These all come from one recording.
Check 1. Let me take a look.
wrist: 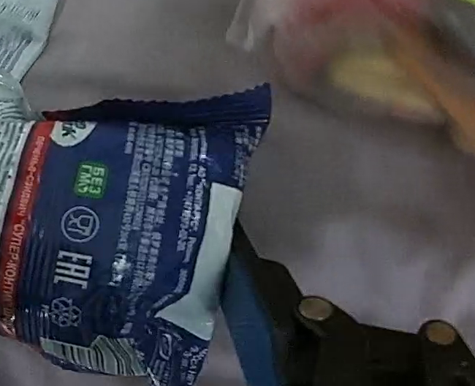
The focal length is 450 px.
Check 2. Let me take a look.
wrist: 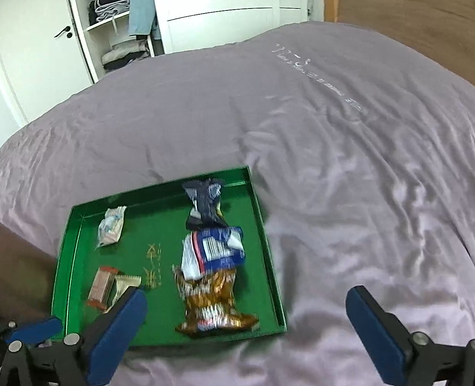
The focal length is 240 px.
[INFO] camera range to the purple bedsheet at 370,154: 33.5 centimetres
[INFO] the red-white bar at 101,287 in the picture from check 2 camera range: 24.5 centimetres
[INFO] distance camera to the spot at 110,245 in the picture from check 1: 8.6 centimetres
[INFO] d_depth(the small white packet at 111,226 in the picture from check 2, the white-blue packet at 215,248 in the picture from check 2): 7.4 centimetres
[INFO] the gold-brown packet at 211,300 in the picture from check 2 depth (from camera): 20.1 centimetres
